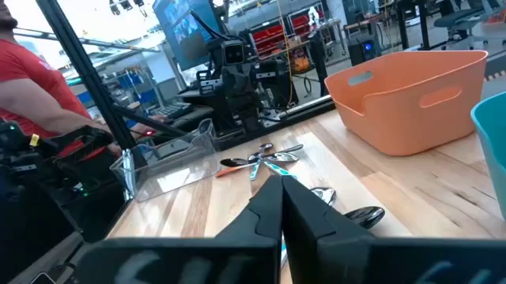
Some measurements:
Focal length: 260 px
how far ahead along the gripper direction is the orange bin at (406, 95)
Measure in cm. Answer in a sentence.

The approach-axis offset between the TCP and the orange bin at (406, 95) is 26.8 centimeters.

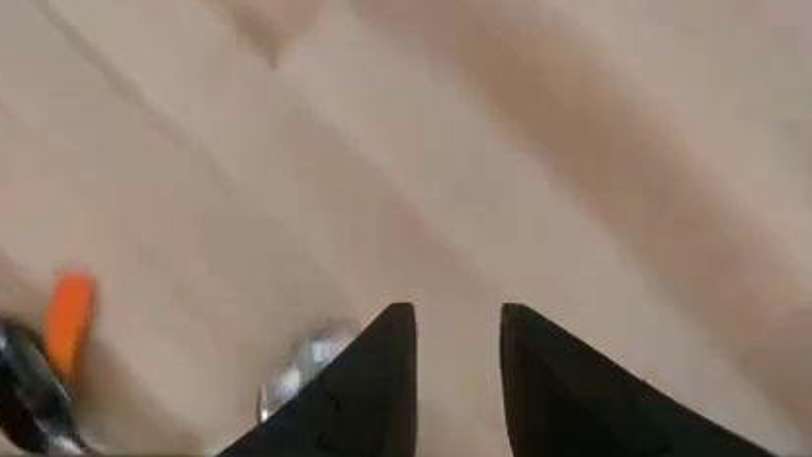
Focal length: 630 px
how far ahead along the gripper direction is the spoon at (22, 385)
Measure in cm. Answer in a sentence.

The approach-axis offset between the TCP and the spoon at (22, 385) is 12.5 centimeters.

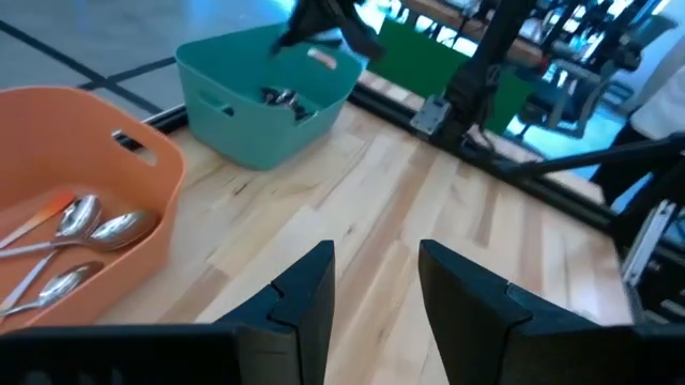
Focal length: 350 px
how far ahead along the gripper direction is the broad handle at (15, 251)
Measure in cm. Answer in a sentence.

The approach-axis offset between the TCP and the broad handle at (15, 251) is 18.0 centimeters.

